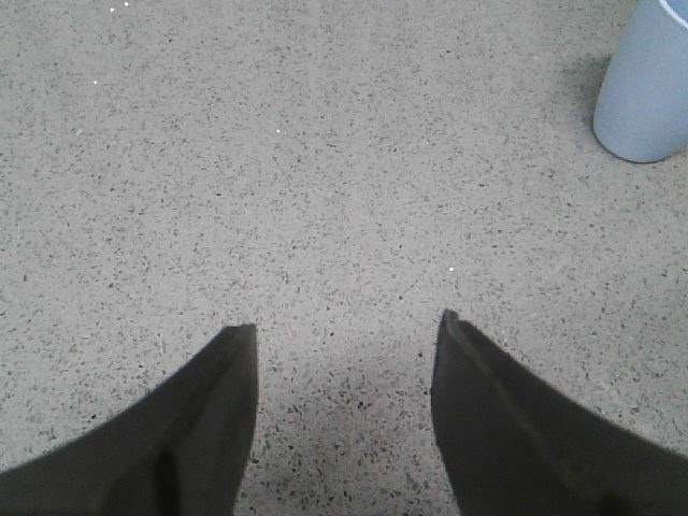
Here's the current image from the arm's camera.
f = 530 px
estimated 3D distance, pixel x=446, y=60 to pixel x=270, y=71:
13 centimetres
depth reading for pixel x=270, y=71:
38 centimetres
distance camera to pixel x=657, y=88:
28 centimetres
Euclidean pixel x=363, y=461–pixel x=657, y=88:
25 centimetres
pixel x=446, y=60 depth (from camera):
39 centimetres
